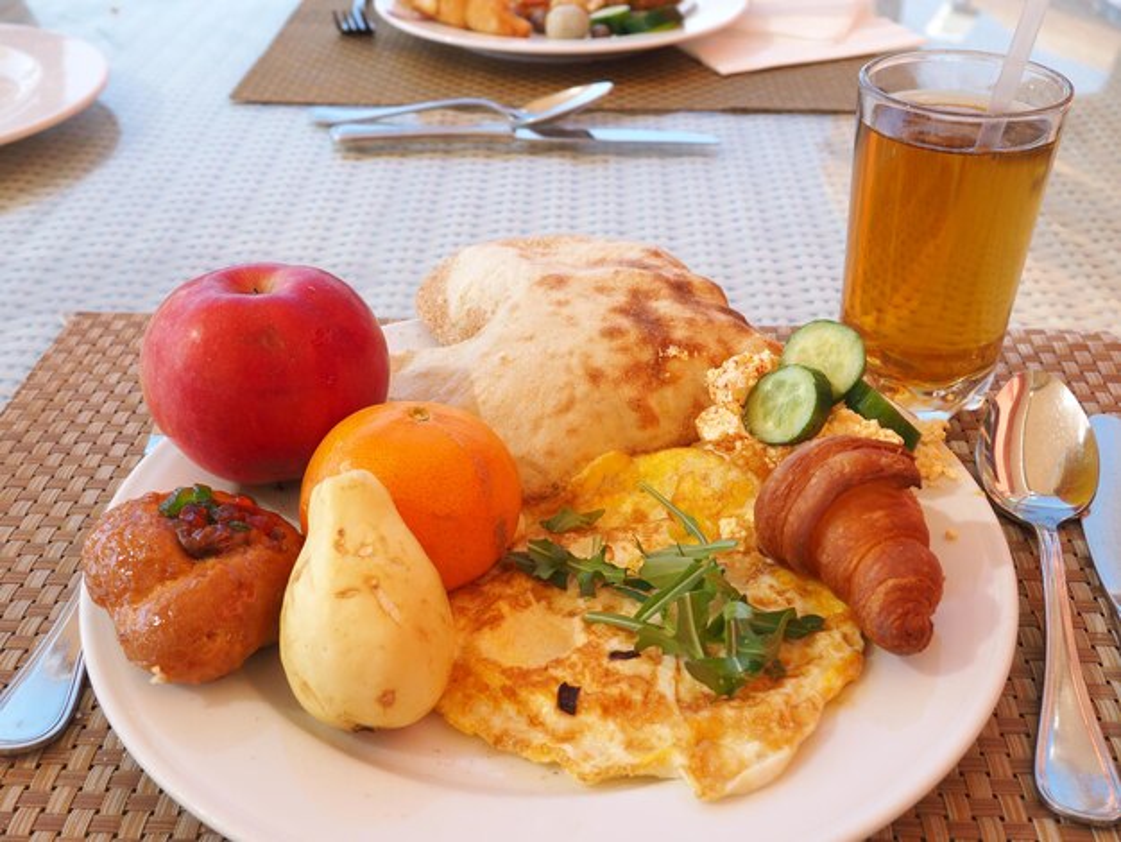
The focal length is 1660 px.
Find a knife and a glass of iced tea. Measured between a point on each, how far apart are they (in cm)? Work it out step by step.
Knife: at (514, 135), depth ≈ 87.7 cm
Glass of iced tea: at (942, 219), depth ≈ 59.9 cm
Gap in the image plane ≈ 18.0 cm
Depth gap = 87.7 - 59.9 = 27.8 cm
Distance = √(gap in the image plane² + depth gap²) = √(18.0² + 27.8²) = 33.1 cm
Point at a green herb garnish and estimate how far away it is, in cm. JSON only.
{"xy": [677, 602], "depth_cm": 50.3}
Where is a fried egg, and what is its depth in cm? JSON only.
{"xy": [602, 670], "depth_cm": 49.9}
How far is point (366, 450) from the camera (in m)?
0.520
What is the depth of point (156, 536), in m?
0.502
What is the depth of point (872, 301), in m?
0.635
